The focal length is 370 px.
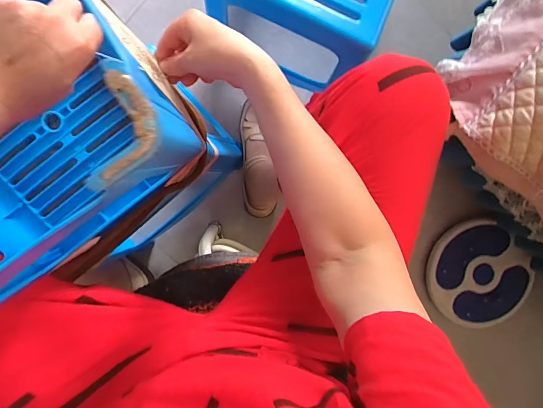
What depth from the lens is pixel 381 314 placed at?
271 millimetres

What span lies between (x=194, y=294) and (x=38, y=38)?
0.354m

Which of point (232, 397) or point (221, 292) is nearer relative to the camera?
point (232, 397)

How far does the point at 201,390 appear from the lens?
0.326 metres

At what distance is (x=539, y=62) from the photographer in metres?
0.418

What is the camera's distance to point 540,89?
40.9 centimetres

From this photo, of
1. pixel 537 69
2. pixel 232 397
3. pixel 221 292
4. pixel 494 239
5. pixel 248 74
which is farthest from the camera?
pixel 494 239

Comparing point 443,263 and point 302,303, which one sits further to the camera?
point 443,263

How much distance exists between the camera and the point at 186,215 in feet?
2.694

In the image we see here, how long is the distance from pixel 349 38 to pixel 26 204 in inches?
18.68

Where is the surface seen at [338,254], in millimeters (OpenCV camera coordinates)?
(63, 48, 337)

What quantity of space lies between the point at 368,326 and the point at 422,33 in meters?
0.755

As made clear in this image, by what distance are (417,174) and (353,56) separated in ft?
0.774

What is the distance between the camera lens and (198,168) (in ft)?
1.637

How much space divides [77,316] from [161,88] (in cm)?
28.1

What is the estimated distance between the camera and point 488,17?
511 millimetres

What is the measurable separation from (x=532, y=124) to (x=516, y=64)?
0.266 feet

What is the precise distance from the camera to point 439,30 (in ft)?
2.556

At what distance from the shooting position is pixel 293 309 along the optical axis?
425 mm

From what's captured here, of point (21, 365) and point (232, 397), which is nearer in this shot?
point (232, 397)

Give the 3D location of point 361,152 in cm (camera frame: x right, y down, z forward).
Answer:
(9.3, -5.4, 37.3)

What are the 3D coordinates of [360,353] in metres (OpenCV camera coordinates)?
(0.065, 0.108, 0.261)

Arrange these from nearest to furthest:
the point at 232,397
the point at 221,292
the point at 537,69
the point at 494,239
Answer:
the point at 232,397 < the point at 537,69 < the point at 221,292 < the point at 494,239
